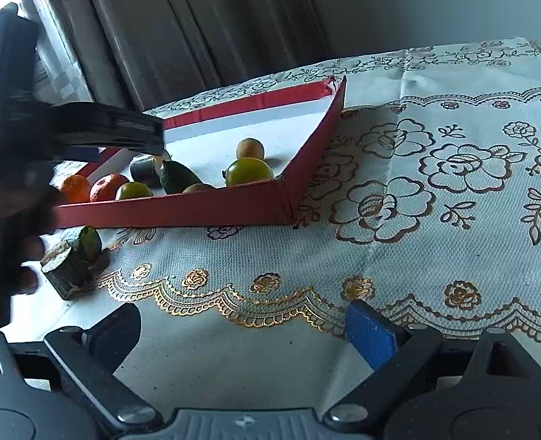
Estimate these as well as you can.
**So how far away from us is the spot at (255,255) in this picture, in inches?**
8.9 inches

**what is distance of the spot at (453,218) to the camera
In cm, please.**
19.0 centimeters

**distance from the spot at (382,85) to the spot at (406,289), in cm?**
30.7 centimeters

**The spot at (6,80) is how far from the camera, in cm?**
14.0 centimeters

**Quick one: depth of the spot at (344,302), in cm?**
17.1 centimeters

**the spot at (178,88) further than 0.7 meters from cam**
Yes

